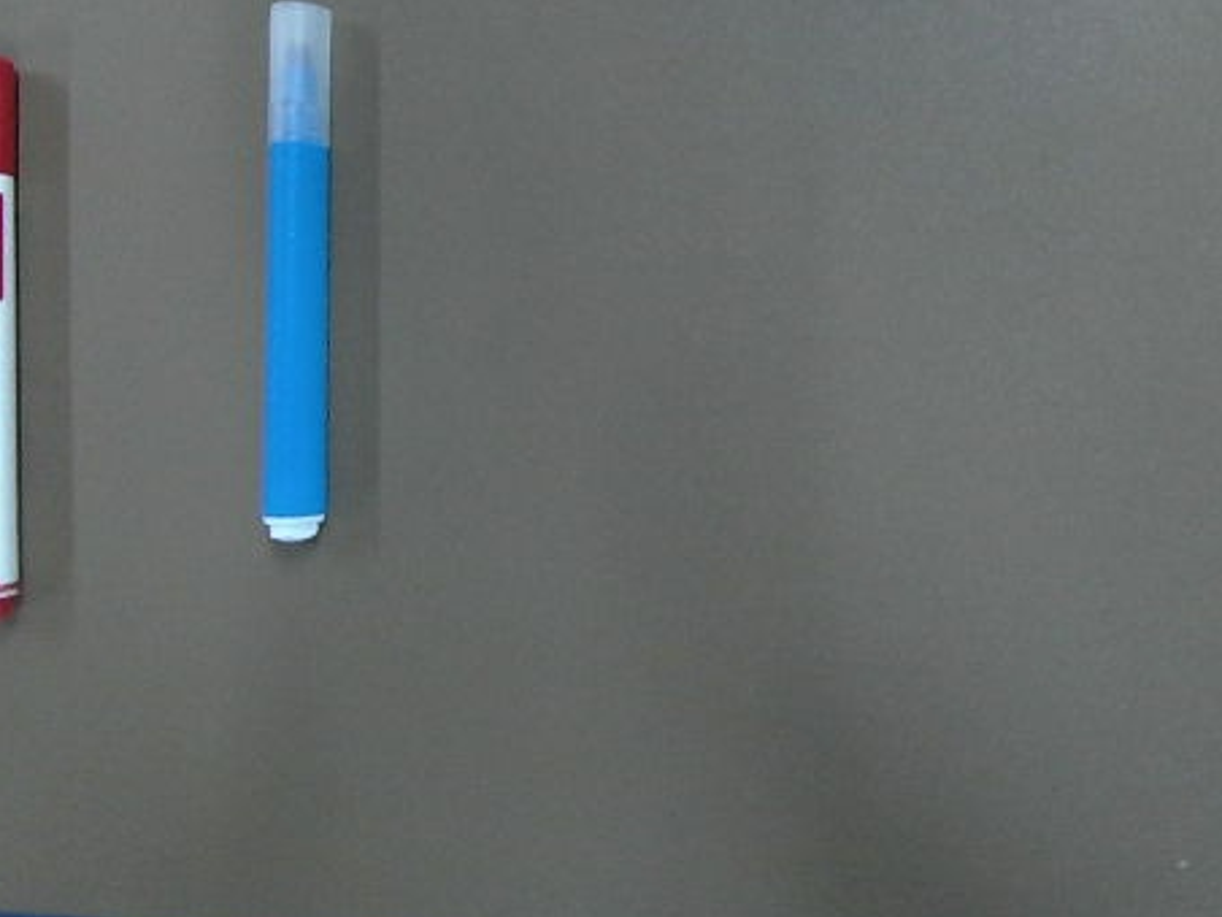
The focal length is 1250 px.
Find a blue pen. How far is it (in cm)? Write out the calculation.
Location: (298, 155)
Edges: (294, 539), (301, 4)
Size in the image = sqrt((301 - 294)**2 + (539 - 4)**2) = 535 px
Real size ~ 13.4 cm
Depth = focal length * real size / size in the image = 1250 * 13.4 / 535 = 31.3 cm
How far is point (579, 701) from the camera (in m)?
0.308
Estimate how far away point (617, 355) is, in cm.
31.2
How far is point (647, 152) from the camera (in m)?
0.314
